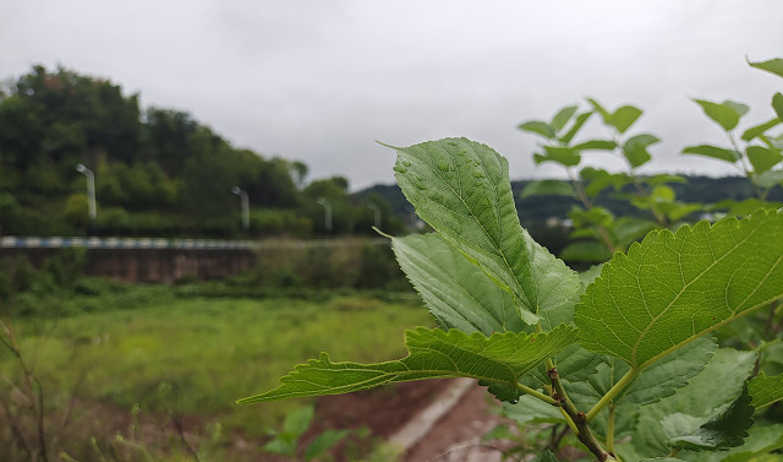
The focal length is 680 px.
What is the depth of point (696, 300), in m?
0.20
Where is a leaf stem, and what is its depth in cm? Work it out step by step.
Position in the image: (613, 392)
Opposite edges: (587, 418), (638, 369)
Size in pixels = sqrt((638 - 587)^2 + (418 - 369)^2) = 71 px
True size ≈ 2.3 cm
Depth = focal length * true size / size in pixels = 680 * 2.3 / 71 = 22.0 cm
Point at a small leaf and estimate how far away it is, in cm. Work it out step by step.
Position in the image: (428, 362)
Opposite edges: (237, 401), (575, 337)
Size in pixels = sqrt((575 - 237)^2 + (401 - 337)^2) = 344 px
True size ≈ 9.9 cm
Depth = focal length * true size / size in pixels = 680 * 9.9 / 344 = 19.6 cm
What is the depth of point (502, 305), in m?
0.25
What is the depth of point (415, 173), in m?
0.22
